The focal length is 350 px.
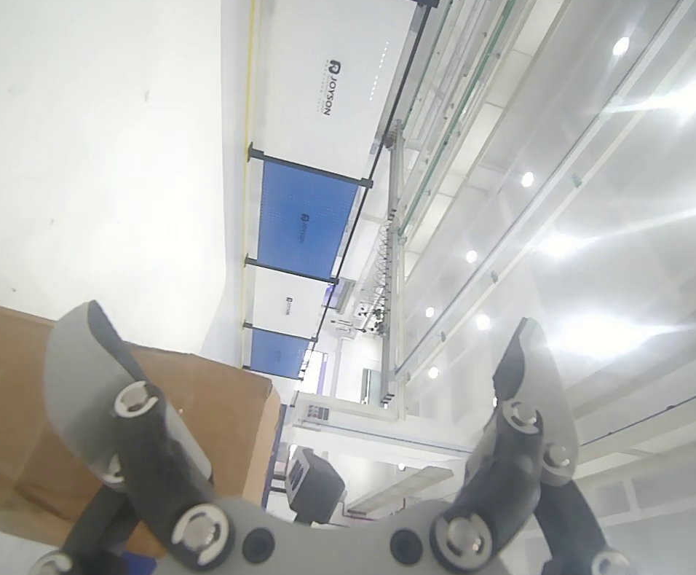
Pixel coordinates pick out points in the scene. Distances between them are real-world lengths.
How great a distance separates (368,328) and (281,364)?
2113 millimetres

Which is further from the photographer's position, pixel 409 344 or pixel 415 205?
pixel 409 344

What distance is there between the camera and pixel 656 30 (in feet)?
9.613

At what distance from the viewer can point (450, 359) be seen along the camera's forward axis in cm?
649.9

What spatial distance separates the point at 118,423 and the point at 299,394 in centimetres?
638.9

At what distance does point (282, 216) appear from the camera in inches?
139.83

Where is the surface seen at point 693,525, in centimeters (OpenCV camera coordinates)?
(372.0, 253.1, 336.7)

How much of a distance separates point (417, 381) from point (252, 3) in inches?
245.66

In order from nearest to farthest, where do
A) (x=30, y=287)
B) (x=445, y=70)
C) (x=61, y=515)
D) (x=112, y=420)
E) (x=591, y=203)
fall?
(x=112, y=420)
(x=61, y=515)
(x=30, y=287)
(x=591, y=203)
(x=445, y=70)

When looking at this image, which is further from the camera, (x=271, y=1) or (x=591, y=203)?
(x=591, y=203)

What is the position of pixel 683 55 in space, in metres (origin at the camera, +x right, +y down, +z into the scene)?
(2.834, -1.969, 2.816)

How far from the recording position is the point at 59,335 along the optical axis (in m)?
0.084

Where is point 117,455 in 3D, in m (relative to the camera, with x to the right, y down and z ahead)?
(-0.050, 0.036, 0.070)

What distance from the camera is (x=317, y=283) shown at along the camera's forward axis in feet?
13.584

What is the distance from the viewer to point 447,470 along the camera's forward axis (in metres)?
6.120

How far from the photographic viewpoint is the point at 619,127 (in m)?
3.417

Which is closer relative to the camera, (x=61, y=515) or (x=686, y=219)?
(x=61, y=515)

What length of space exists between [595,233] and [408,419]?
400.4 centimetres

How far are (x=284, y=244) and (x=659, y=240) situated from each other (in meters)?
3.988

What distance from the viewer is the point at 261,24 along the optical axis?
2.474 m

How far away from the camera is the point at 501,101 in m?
4.984

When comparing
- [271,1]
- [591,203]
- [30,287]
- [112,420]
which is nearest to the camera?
[112,420]

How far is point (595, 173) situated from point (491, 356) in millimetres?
3163
